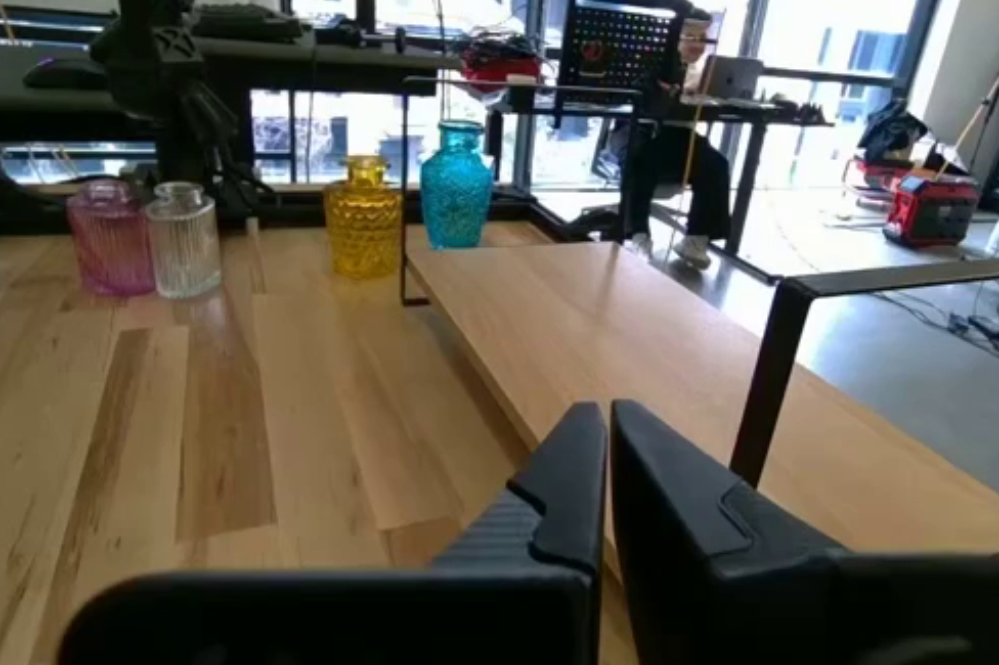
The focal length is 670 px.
**Question:** From the camera's view, to reach the pink vase @ (105, 211), which way must the yellow vase @ (363, 205) travel horizontally?
1: right 2: left
**Answer:** 2

**Question:** For the blue vase @ (455, 172), the stationary target, which direction must the pink vase @ (105, 211) be moved horizontally in the image?
1: left 2: right
**Answer:** 2

**Question:** Hey, can you tell me if the pink vase @ (105, 211) is wider than 0.022 meters?
1: No 2: Yes
**Answer:** 2

**Question:** Is the yellow vase @ (363, 205) too wide to fit in the gripper, which opens to 0.03 meters?
1: No 2: Yes
**Answer:** 2

